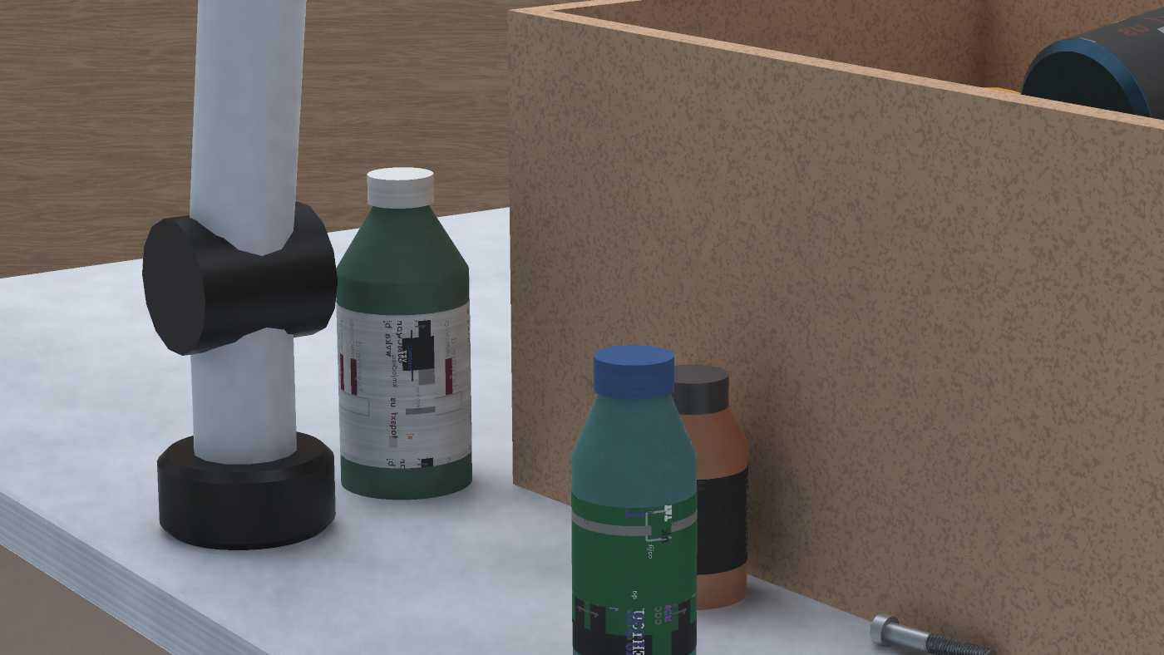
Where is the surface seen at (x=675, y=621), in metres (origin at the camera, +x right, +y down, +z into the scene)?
(0.035, 0.109, 1.123)

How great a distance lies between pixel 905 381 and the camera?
1.173 meters

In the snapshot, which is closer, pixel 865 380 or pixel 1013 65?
pixel 865 380

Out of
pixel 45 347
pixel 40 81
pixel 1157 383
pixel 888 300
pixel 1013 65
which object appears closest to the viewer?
pixel 1157 383

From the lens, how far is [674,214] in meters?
1.271

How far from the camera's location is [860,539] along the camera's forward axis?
120.9 cm

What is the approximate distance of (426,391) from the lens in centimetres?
136.4

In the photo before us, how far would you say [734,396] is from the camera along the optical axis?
125.8 centimetres

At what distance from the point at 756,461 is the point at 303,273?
0.211m

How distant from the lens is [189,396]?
155.0 cm

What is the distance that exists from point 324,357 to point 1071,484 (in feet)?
1.985

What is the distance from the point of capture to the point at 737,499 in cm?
122.3

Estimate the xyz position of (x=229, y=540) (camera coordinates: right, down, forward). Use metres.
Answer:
(-0.152, 0.092, 1.299)

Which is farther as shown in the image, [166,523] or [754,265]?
[166,523]

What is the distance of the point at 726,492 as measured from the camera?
1218 mm

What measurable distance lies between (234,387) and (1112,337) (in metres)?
0.404

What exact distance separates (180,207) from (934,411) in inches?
131.21

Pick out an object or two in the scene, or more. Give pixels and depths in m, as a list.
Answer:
- bottle (403, 347): 1.356 m
